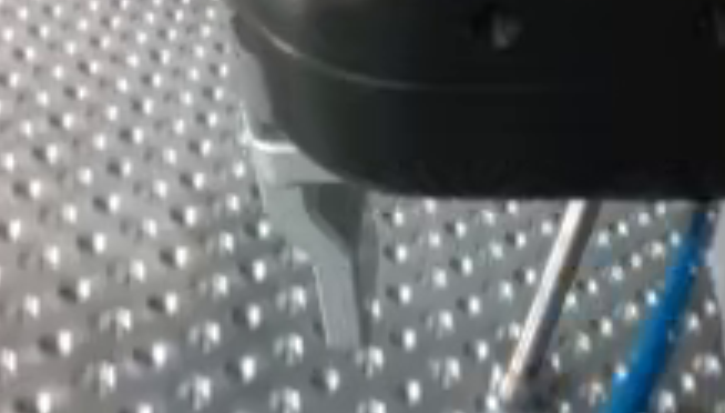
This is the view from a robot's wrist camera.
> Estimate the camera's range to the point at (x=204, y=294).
10.3 inches.
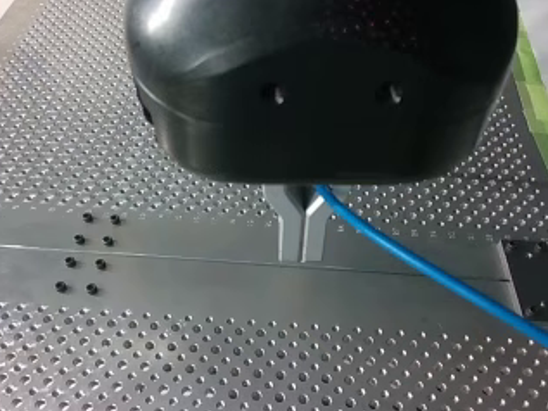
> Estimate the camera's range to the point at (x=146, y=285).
20.3 inches.
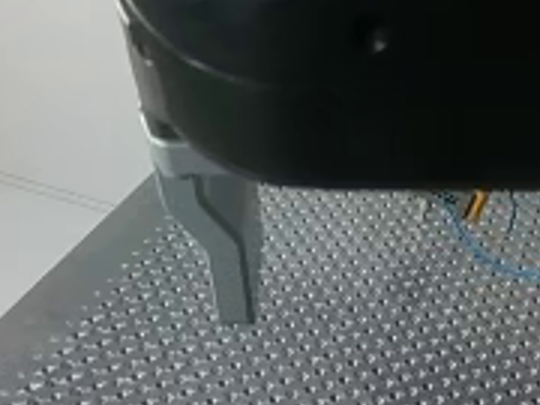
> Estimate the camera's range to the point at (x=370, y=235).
32.6 inches.
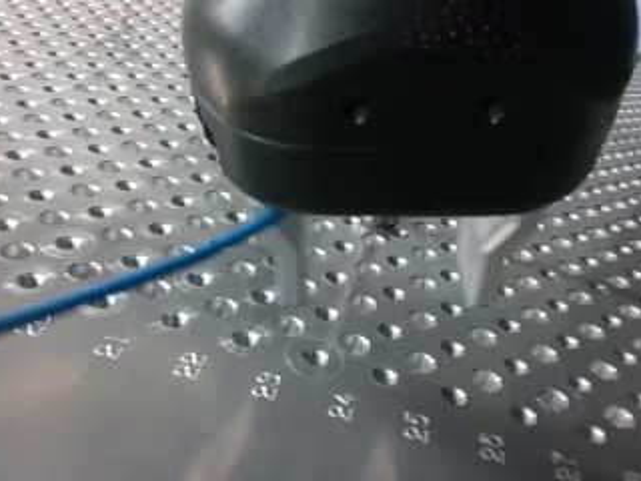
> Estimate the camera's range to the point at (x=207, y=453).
5.3 inches.
